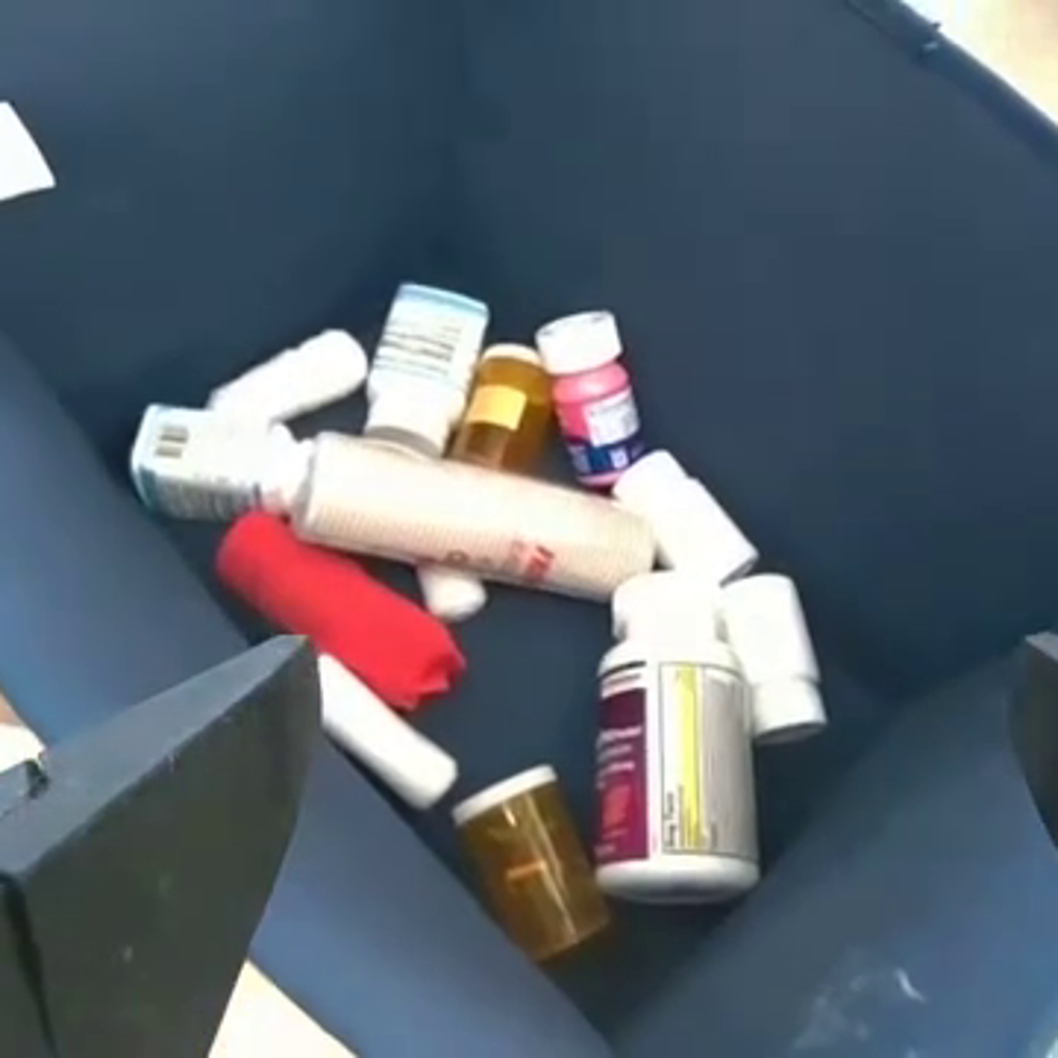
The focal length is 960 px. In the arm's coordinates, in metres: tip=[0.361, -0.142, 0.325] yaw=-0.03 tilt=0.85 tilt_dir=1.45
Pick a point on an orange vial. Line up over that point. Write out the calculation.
Orange vial: at (539, 856)
Going straight down, the gripper lands at: (548, 930)
Error right in the image ≈ -0.005 m
Error up in the image ≈ 0.027 m
Image right, in the arm's axes = (cos(yaw), sin(yaw)) = (cos(-0.03), sin(-0.03)) = (1.000, -0.030)
Image up, in the arm's axes = (-sin(yaw), cos(yaw)) = (0.030, 1.000)
Move = error right · image right + error up · image up = -0.005 · (1.000, -0.030) + 0.027 · (0.030, 1.000) = (-0.004, 0.027) m
Target = tip + move = (0.361, -0.142) + (-0.004, 0.027) = (0.357, -0.115) m
Distance to move = √((-0.004)² + 0.027²) = 0.027 m
Lined up before moving (within 0.02 m)? 0.027 ≥ 0.02, so no
